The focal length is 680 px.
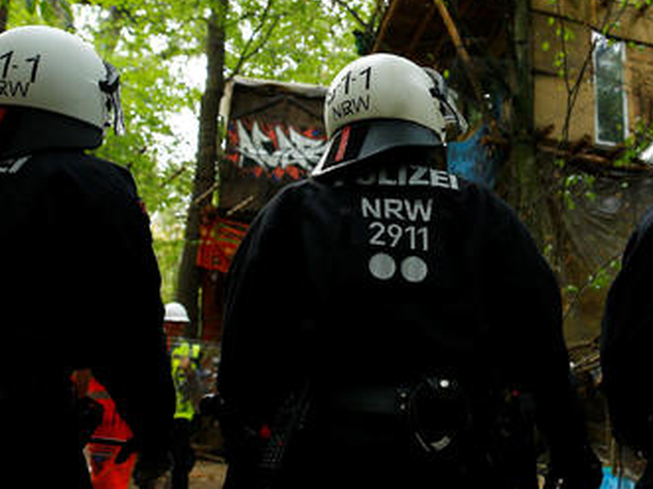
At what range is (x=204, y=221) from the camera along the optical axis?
13696mm

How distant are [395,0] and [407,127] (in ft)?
34.0

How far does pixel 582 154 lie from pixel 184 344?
7431 mm

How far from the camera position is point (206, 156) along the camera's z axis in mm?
14167

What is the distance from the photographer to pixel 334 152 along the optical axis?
8.21 ft

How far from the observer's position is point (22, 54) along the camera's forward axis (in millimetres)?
2631

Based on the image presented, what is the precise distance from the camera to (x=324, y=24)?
16.4 meters

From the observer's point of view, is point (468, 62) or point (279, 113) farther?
point (279, 113)

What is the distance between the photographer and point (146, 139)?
1479cm

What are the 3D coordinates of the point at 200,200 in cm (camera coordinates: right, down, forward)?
(-238, -88, 1381)

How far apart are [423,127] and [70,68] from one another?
1.29 metres

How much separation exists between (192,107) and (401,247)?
15.2m

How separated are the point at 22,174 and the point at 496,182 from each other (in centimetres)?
1029

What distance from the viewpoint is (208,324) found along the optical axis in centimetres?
1504

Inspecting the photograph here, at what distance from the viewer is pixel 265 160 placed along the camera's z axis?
13969 mm

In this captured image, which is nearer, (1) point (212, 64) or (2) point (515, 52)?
(2) point (515, 52)

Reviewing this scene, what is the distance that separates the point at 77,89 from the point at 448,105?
1.40 m

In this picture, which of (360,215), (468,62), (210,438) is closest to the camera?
(360,215)

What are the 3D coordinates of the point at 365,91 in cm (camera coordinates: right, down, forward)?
(15, -58, 257)

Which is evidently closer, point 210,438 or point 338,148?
point 338,148

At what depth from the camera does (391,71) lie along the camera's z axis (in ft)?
8.49

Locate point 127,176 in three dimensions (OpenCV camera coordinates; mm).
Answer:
(-672, -240, 2498)

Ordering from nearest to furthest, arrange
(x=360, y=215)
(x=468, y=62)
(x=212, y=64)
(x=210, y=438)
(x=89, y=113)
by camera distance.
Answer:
(x=360, y=215) < (x=89, y=113) < (x=468, y=62) < (x=210, y=438) < (x=212, y=64)
